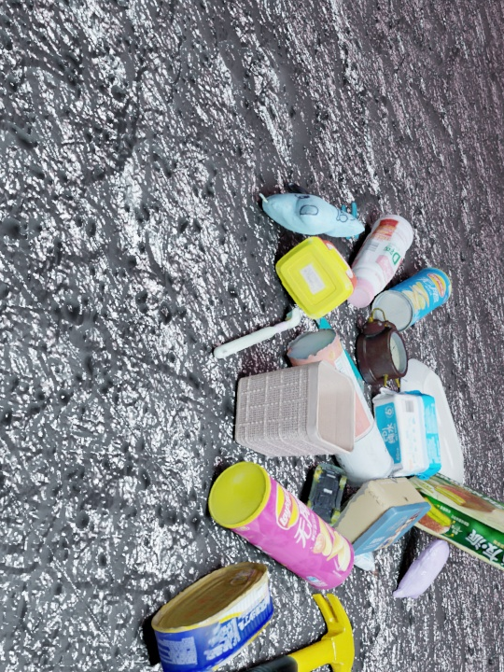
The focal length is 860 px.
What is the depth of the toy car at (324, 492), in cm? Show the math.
Edge pixels: (333, 464), (321, 518)
Physical span across the line of sight ~ 6.8 cm
Span in the image = sqrt((333 - 321)**2 + (518 - 464)**2) = 55 px
Distance from the camera = focal length * physical span / span in the image = 860 * 6.8 / 55 = 106.3 cm
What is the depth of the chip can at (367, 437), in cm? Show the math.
Edge pixels: (307, 332), (379, 478)
Physical span across the line of sight ~ 21.3 cm
Span in the image = sqrt((379 - 307)**2 + (478 - 332)**2) = 163 px
Distance from the camera = focal length * physical span / span in the image = 860 * 21.3 / 163 = 112.4 cm
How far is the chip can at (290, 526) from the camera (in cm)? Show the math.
Edge pixels: (215, 480), (352, 568)
Physical span across the line of sight ~ 18.1 cm
Span in the image = sqrt((352 - 215)**2 + (568 - 480)**2) = 163 px
Distance from the camera = focal length * physical span / span in the image = 860 * 18.1 / 163 = 95.5 cm
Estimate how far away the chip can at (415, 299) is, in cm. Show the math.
Edge pixels: (371, 319), (448, 276)
Physical span across the line of sight ~ 14.7 cm
Span in the image = sqrt((448 - 371)**2 + (319 - 276)**2) = 88 px
Distance from the camera = focal length * physical span / span in the image = 860 * 14.7 / 88 = 143.7 cm
